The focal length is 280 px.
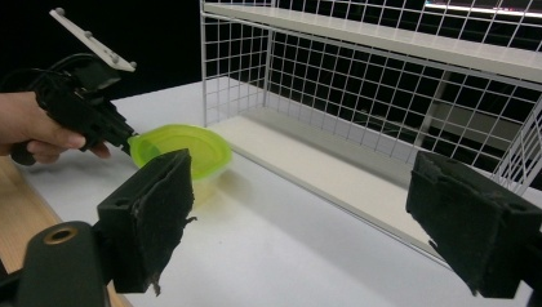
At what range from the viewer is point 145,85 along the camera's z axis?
0.779 meters

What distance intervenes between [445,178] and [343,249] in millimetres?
238

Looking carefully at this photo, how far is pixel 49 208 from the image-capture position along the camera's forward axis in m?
0.304

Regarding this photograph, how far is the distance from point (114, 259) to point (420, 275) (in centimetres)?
29.5

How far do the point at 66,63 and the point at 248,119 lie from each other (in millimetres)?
277

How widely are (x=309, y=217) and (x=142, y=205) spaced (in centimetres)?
28.3

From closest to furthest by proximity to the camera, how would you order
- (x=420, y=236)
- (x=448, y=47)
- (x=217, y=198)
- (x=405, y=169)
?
(x=448, y=47), (x=420, y=236), (x=217, y=198), (x=405, y=169)

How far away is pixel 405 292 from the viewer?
10.15 inches

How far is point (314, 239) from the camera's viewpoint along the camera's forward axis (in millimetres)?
302

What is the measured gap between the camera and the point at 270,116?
1.742 ft

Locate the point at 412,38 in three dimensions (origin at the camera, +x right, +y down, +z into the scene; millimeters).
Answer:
(151, -124, 298)

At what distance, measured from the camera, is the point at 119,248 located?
0.208ft

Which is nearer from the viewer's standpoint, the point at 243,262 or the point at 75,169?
the point at 243,262

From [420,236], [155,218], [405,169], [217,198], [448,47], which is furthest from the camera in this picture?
[405,169]

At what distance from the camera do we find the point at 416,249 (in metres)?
0.300

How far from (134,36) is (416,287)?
0.795 m

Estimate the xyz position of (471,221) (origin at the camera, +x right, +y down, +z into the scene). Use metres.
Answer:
(0.049, 0.017, 0.068)

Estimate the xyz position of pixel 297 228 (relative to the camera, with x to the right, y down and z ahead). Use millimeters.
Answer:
(30, 84, 312)

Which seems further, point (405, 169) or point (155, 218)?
point (405, 169)

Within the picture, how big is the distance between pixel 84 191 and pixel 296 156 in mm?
275

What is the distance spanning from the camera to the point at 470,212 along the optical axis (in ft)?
0.225

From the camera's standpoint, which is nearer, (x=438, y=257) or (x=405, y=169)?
(x=438, y=257)

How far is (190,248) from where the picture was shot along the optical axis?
0.276m
